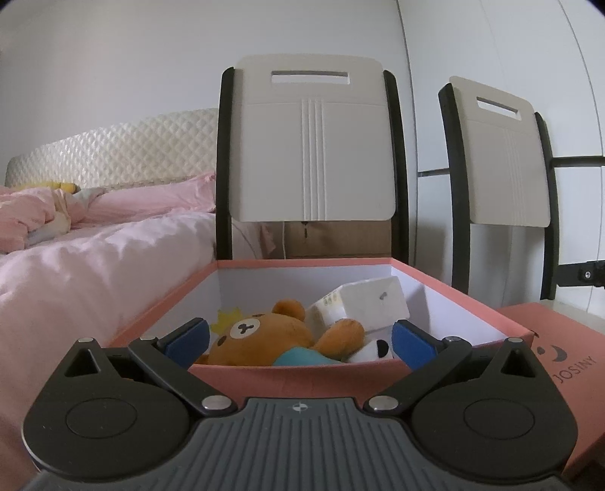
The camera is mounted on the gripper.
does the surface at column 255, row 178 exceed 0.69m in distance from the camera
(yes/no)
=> no
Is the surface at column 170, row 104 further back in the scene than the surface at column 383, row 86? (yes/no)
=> yes
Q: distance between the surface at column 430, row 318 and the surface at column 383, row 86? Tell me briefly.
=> I get 0.43m.
